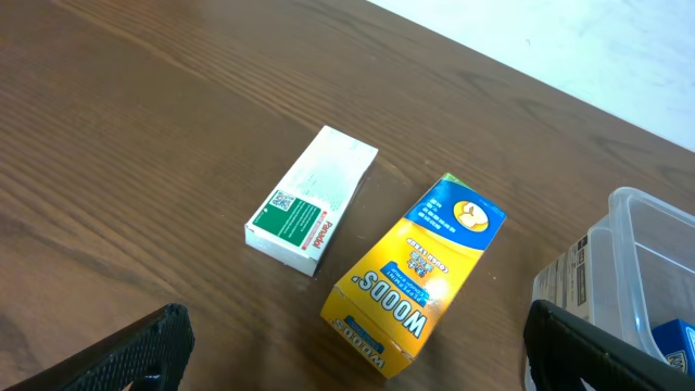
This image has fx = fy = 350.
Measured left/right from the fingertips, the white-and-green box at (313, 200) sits 2.6 centimeters to the left.
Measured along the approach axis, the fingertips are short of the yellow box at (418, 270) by 10.0 centimeters.
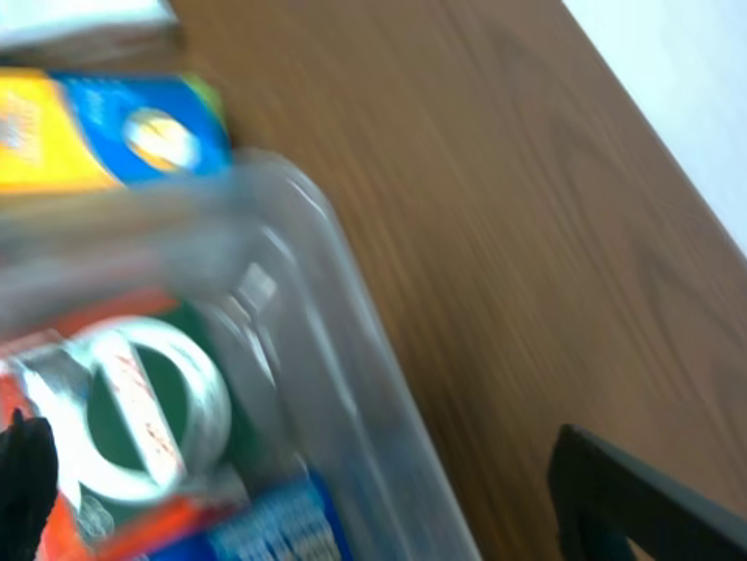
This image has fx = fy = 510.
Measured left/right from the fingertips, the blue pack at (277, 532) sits 0.9 centimeters to the left.
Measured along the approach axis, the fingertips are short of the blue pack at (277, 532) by 6.0 centimeters.
